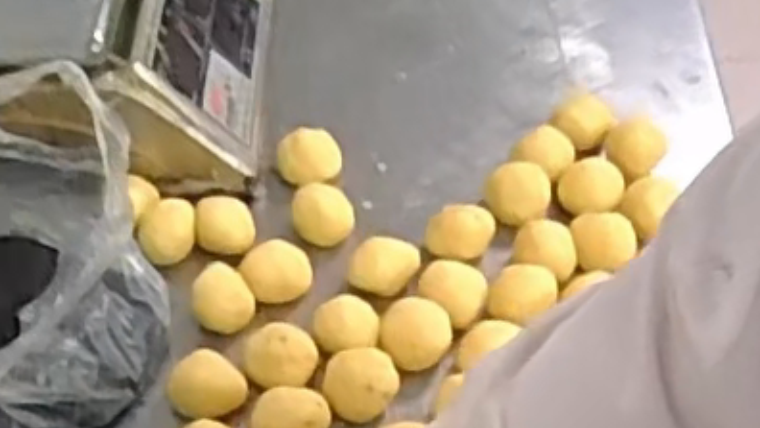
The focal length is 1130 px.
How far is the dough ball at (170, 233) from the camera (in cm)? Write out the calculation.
Endpoints: (165, 197), (165, 269)
Actual size ≈ 4.9 cm
Size in the image = 269 - 197 = 72 px
Distance from the camera = focal length · actual size / size in the image = 1130 · 4.9 / 72 = 76.9 cm
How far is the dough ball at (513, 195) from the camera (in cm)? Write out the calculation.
Endpoints: (516, 160), (516, 229)
Actual size ≈ 4.7 cm
Size in the image = 229 - 160 = 69 px
Distance from the camera = focal length · actual size / size in the image = 1130 · 4.7 / 69 = 77.0 cm
